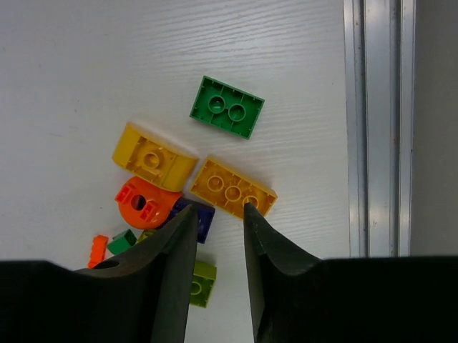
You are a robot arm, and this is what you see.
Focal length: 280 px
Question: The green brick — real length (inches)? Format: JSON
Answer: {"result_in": 1.9}

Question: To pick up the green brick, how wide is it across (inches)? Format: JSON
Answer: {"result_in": 1.3}

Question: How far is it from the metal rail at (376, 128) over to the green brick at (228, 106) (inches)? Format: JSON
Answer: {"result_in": 5.4}

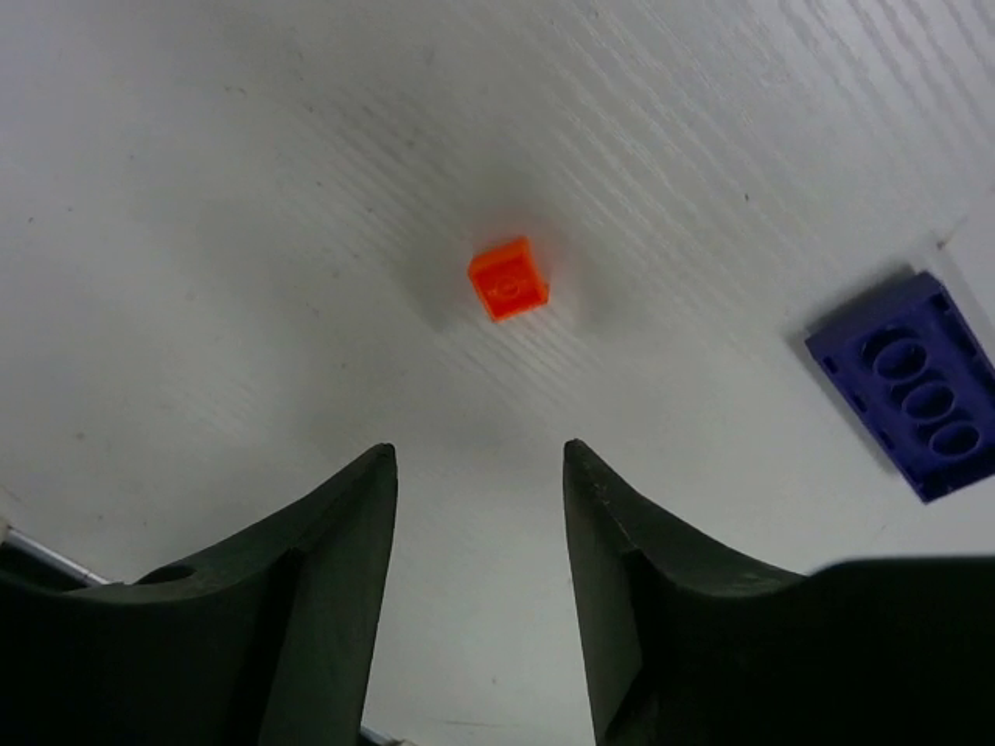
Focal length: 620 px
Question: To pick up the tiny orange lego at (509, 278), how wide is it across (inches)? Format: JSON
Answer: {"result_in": 0.7}

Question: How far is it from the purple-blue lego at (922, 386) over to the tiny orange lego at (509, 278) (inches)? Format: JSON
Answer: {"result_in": 4.3}

